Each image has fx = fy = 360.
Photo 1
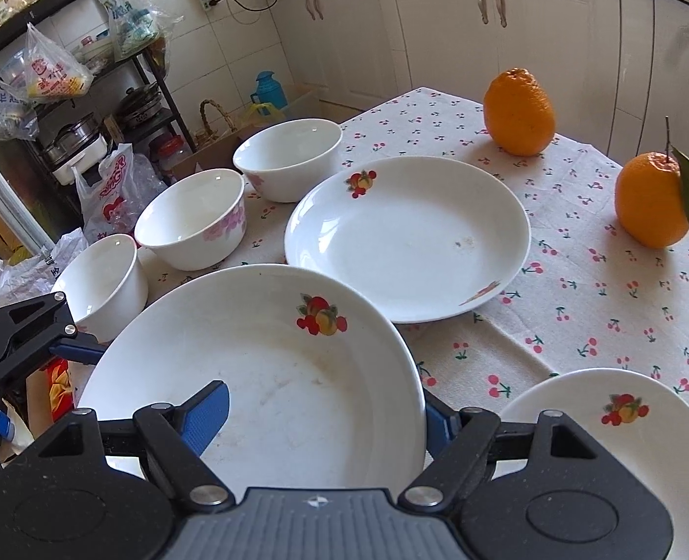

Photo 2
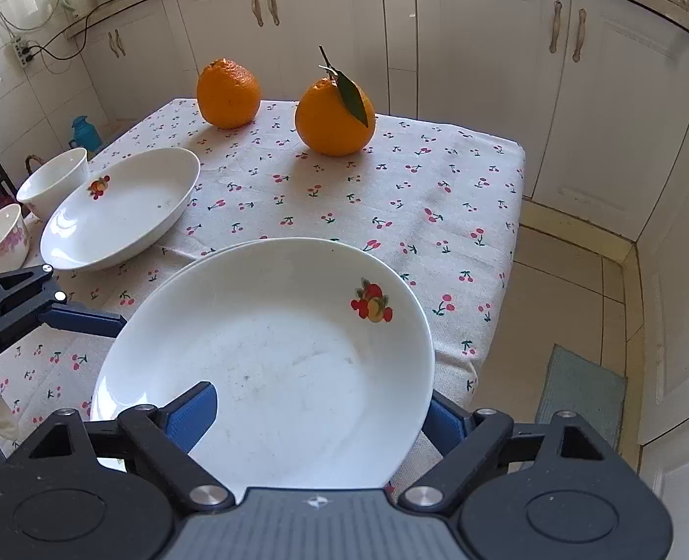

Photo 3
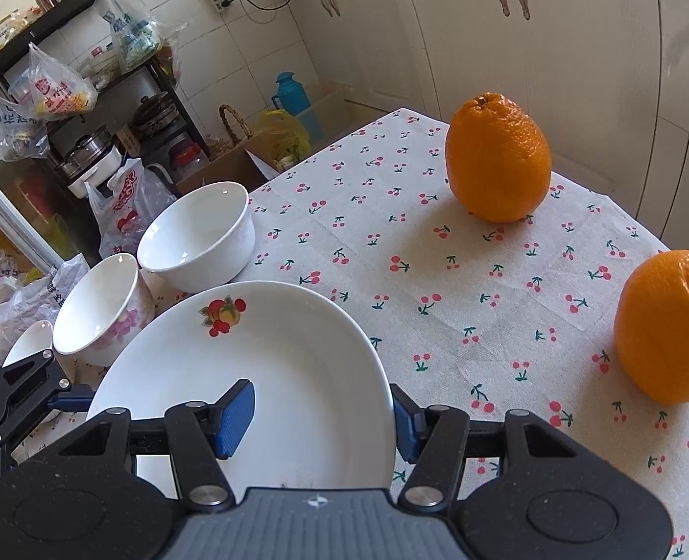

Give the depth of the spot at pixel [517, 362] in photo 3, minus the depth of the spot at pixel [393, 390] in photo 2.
4.7 centimetres.
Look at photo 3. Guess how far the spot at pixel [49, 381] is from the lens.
16.8 centimetres.
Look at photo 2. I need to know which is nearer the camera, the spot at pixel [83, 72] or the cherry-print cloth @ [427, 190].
The cherry-print cloth @ [427, 190].
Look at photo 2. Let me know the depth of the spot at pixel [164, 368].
17.6 centimetres.
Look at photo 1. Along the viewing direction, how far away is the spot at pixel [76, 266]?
29.5 centimetres.
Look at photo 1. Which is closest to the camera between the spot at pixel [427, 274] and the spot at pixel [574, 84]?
The spot at pixel [427, 274].
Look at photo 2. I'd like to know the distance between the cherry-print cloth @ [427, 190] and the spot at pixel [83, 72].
199.0 centimetres.
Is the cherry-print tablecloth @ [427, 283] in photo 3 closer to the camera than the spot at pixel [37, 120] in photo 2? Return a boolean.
True
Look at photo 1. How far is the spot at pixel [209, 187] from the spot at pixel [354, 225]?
15.1 centimetres.
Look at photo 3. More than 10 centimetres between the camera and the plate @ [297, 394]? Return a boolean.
True
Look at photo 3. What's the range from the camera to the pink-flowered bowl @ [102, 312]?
30.3 centimetres.
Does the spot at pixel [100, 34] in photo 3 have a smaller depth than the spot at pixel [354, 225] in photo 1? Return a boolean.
False
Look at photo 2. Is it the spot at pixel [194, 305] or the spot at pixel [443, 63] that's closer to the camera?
The spot at pixel [194, 305].
